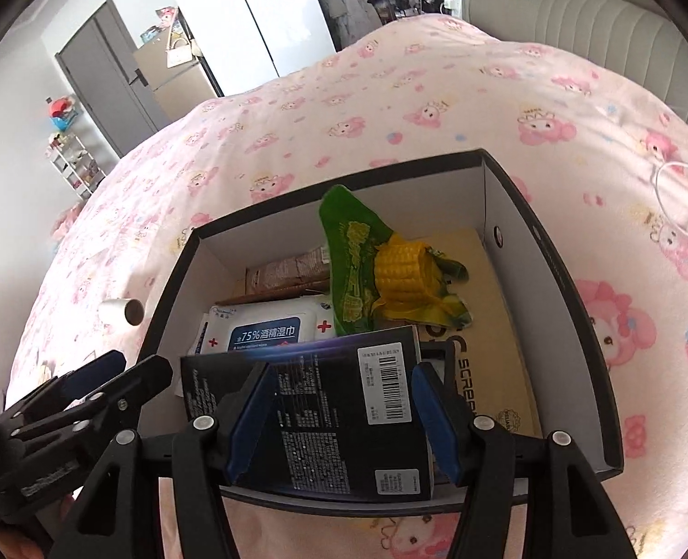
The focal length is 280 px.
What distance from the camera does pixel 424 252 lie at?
20.4 centimetres

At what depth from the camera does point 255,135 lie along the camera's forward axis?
0.61 metres

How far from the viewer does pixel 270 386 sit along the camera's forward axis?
0.10 metres

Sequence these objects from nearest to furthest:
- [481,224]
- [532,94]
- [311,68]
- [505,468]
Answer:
[505,468] < [481,224] < [532,94] < [311,68]

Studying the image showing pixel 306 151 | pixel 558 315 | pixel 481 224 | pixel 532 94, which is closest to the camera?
pixel 558 315

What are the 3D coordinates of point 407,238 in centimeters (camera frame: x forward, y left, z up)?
(27.1, -6.2, 4.0)

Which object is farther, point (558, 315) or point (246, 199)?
point (246, 199)

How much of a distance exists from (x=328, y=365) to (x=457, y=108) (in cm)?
42.6

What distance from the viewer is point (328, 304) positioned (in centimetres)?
22.5

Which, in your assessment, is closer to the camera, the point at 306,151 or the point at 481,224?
the point at 481,224

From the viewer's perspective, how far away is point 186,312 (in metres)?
0.24

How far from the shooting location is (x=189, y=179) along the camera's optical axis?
55.7 cm

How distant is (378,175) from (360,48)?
2.884 feet

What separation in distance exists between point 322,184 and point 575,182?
261mm

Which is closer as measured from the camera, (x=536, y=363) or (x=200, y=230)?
(x=536, y=363)

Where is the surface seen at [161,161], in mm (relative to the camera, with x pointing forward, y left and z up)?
(733, 592, 395)

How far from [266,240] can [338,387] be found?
0.18 m

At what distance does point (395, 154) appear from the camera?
38.6 centimetres

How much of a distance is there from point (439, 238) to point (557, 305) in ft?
0.49

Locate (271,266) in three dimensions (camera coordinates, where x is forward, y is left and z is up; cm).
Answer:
(29.4, 7.7, 1.4)

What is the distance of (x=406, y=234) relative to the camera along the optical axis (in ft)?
0.88

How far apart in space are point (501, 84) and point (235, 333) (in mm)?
535

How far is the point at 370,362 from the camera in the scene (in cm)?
14.6
